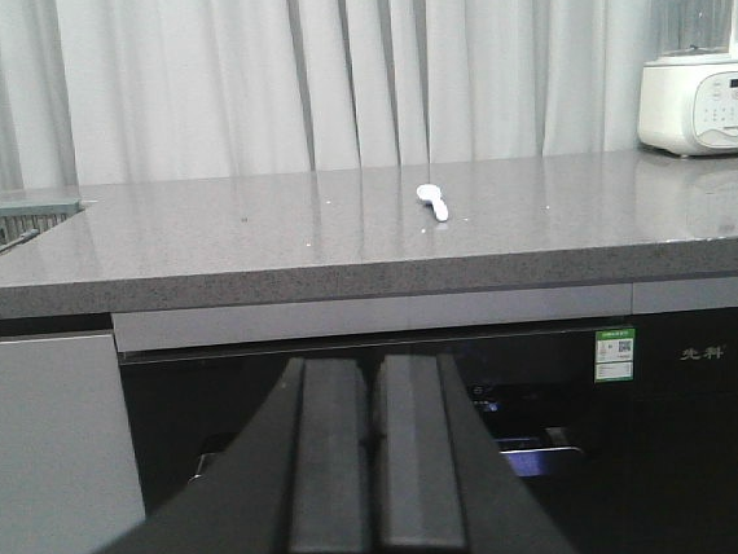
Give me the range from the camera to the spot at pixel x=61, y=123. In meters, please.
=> 1.3 metres
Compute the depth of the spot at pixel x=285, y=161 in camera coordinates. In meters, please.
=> 1.3 metres
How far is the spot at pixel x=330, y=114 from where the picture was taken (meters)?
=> 1.3 metres
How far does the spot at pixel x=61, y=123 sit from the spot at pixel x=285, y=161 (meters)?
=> 0.5 metres
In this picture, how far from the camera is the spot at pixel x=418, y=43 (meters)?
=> 1.3 metres
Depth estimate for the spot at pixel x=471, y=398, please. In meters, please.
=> 0.8 metres
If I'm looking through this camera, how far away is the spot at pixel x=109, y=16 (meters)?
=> 1.3 metres
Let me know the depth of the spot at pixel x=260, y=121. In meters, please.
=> 1.3 metres
